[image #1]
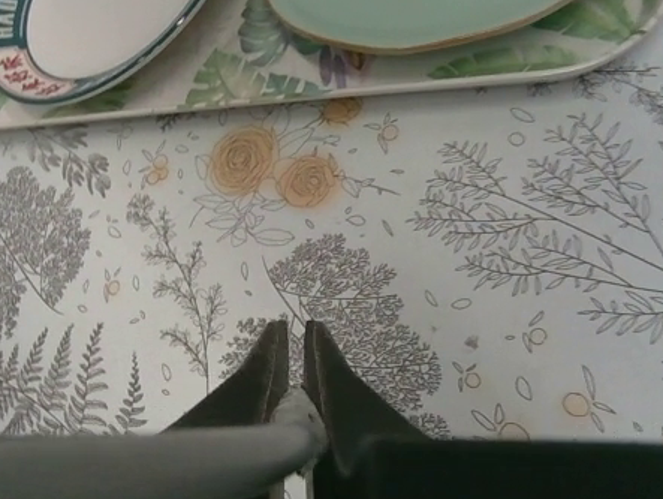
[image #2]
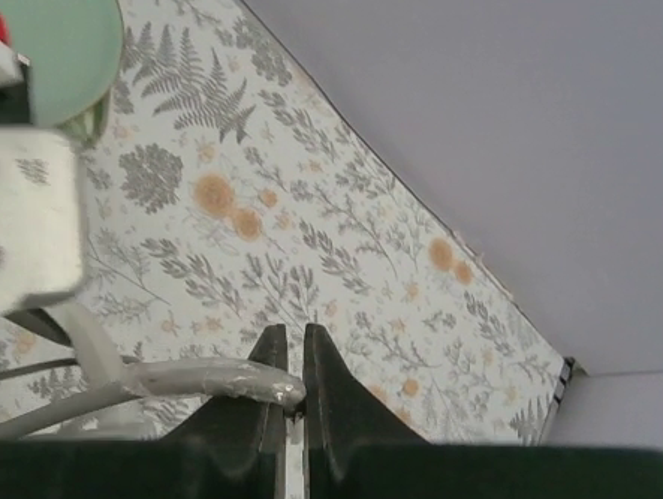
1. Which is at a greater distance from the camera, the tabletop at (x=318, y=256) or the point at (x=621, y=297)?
The point at (x=621, y=297)
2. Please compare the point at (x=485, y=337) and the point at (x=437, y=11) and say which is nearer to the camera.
The point at (x=437, y=11)
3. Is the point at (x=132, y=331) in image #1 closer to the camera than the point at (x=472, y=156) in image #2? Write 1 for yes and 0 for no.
1
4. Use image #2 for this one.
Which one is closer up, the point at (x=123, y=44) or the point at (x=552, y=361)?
The point at (x=123, y=44)
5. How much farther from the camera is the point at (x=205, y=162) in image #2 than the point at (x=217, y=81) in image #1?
22.8 centimetres
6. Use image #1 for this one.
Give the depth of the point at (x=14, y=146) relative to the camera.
Approximately 36.8 centimetres
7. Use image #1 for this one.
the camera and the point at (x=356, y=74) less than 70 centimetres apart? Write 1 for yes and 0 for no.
1
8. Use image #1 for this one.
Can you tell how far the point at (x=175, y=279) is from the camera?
Approximately 28.5 centimetres
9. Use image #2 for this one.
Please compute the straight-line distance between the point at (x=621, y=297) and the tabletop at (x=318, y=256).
Approximately 36.6 centimetres
